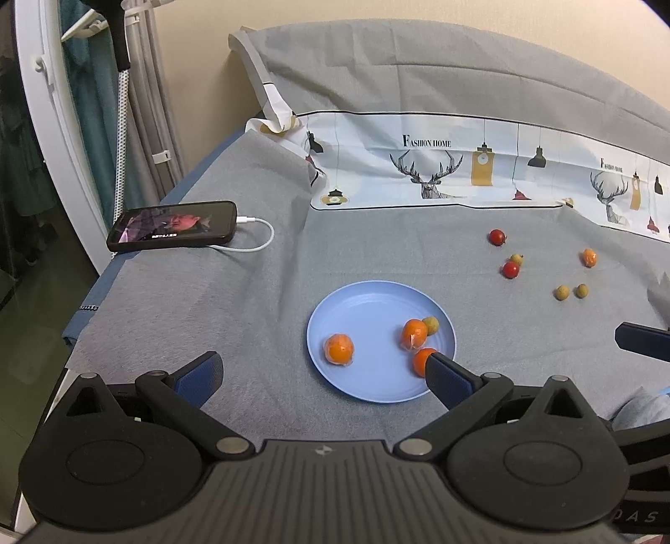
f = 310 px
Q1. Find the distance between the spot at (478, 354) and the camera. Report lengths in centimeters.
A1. 38.7 centimeters

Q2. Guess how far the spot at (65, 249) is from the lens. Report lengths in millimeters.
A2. 845 millimeters

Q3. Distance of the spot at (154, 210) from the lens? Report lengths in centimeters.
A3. 34.4 centimeters

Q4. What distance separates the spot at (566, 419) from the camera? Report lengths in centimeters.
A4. 5.7 centimeters

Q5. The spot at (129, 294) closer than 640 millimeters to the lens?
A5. yep

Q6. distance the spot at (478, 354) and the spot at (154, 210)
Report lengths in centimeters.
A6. 47.0 centimeters

